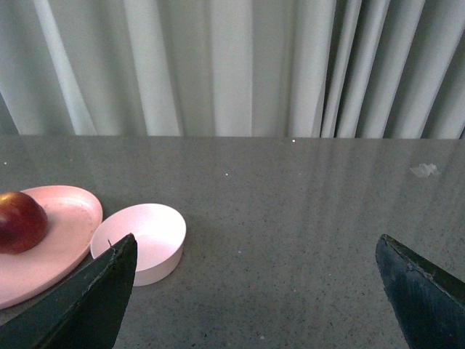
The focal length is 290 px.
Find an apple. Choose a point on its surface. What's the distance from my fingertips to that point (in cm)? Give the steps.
Where the fingertips would meet: at (255, 243), depth ≈ 10.0 cm
Apple: at (23, 217), depth ≈ 38.6 cm
Forward = object depth - fingertip depth = 38.6 - 10.0 = 28.6 cm
Right of the fingertips ≈ -28.9 cm
Down from the fingertips ≈ 3.1 cm
Total distance = √(forward² + right² + down²) = √(28.6² + (-28.9)² + 3.1²) = 40.8 cm
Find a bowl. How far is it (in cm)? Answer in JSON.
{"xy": [157, 225], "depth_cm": 42.5}
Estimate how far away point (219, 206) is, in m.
0.489
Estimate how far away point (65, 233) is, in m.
0.432
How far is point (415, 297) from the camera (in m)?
0.082
